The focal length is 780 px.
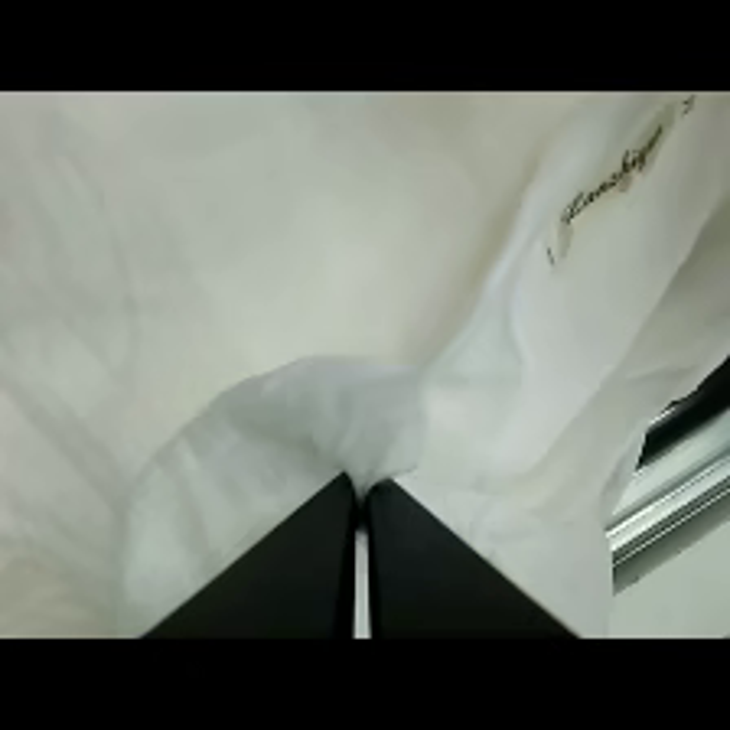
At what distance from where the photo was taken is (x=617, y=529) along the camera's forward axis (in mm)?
352

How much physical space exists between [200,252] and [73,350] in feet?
0.17

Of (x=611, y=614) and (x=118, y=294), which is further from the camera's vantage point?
(x=611, y=614)

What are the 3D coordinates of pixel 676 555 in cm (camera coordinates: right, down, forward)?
(15.5, 8.2, 36.1)

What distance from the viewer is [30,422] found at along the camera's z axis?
24.2 centimetres

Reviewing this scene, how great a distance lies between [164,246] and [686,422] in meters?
0.24

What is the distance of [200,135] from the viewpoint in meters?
0.25

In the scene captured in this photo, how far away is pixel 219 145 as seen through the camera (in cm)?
25.3

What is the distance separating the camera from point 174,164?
0.25 meters

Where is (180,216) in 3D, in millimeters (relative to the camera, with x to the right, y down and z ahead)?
(-51, -52, 251)

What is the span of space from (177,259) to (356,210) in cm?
6.4

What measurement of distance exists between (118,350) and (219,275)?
0.04 m

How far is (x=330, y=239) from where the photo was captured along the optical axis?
0.27m

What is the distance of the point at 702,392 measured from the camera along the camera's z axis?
34.2 centimetres

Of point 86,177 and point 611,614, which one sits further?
point 611,614

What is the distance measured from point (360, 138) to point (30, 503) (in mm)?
161

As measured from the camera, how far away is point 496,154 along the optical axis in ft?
0.92

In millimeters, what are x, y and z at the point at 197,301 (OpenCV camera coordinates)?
(-47, -25, 256)

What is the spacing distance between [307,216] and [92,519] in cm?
12.2

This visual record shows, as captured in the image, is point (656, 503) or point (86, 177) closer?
point (86, 177)

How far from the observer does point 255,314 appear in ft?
0.86
